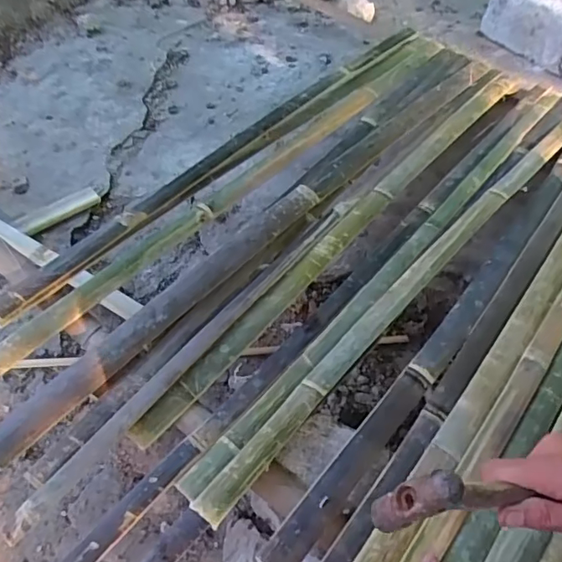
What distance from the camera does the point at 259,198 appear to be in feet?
2.618

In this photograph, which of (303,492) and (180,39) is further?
(180,39)

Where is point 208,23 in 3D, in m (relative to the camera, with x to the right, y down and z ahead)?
(-0.166, -0.585, 1.209)

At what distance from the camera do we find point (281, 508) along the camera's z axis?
45.8 centimetres

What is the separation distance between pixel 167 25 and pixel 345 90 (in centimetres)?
55.1

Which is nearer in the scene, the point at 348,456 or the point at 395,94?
the point at 348,456

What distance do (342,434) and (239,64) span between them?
838 mm

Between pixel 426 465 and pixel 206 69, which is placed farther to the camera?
pixel 206 69

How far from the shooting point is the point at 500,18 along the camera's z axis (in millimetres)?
1055

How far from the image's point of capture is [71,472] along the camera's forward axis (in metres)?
0.449

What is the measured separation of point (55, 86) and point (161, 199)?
54.0 centimetres

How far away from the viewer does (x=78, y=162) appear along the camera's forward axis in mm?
880

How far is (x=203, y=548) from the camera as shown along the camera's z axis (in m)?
0.500

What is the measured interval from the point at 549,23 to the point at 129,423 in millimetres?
1019

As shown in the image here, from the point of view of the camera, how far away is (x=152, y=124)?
0.952 m

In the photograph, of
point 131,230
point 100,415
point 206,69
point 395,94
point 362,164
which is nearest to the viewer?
point 100,415

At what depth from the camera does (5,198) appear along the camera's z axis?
82.1cm

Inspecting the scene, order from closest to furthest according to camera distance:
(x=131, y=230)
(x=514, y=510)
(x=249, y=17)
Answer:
(x=514, y=510) → (x=131, y=230) → (x=249, y=17)

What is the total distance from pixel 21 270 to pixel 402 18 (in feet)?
3.293

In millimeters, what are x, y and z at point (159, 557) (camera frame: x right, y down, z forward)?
(-98, 223, 416)

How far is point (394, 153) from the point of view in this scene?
81.4 cm

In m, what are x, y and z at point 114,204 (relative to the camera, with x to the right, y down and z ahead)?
(-0.261, -0.119, 0.823)

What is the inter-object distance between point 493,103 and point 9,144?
826 mm
